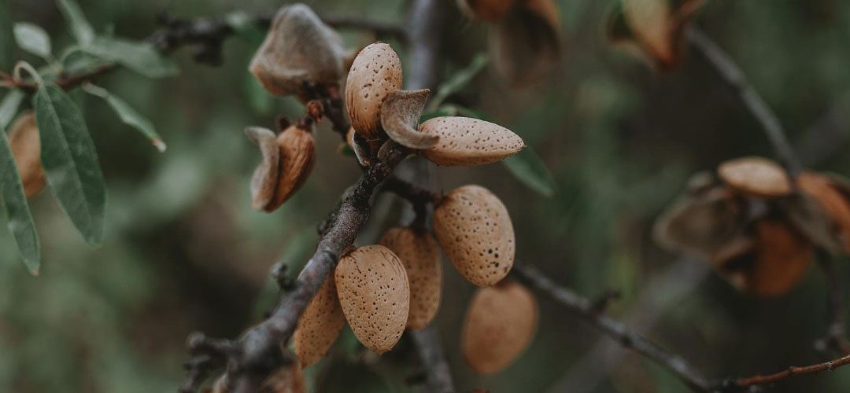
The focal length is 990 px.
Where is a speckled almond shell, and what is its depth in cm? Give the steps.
Position in the image: (374, 295)
Edge pixels: (364, 247), (384, 351)
Apparent size = √((384 - 364)² + (351 - 247)²) = 106 px
Actual size ≈ 3.1 cm
Distance = focal length · actual size / apparent size = 990 · 3.1 / 106 = 29.0 cm
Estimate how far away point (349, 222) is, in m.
0.271
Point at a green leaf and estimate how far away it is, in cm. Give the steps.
Position in the image: (72, 160)
Edge pixels: (46, 84), (97, 244)
Apparent size = √((97 - 46)² + (244 - 84)²) = 168 px
Actual size ≈ 5.8 cm
Distance = focal length · actual size / apparent size = 990 · 5.8 / 168 = 34.2 cm
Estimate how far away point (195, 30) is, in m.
0.419
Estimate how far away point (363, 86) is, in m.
0.286
